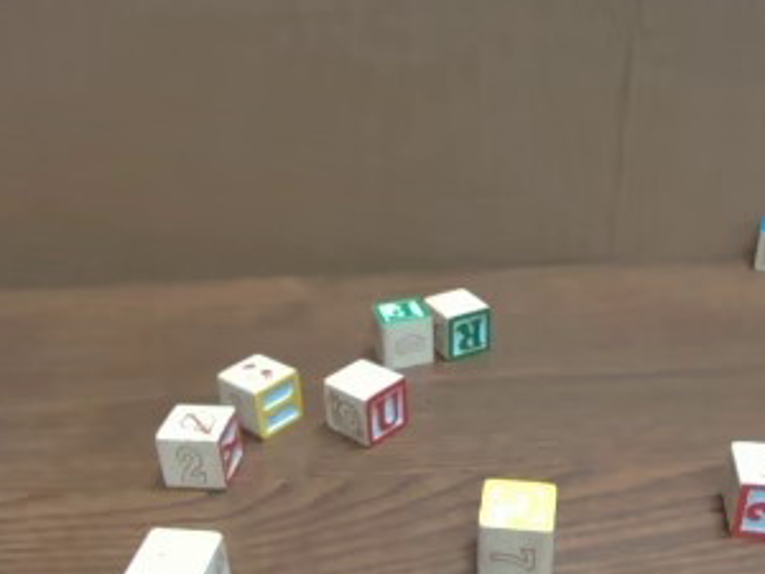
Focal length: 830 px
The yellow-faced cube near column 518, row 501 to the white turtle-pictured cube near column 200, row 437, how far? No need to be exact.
About 152 millimeters.
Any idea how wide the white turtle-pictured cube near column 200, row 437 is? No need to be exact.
About 40 millimeters.
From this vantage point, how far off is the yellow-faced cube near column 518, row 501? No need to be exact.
About 336 millimeters.
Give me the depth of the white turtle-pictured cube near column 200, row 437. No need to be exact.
About 382 millimeters.
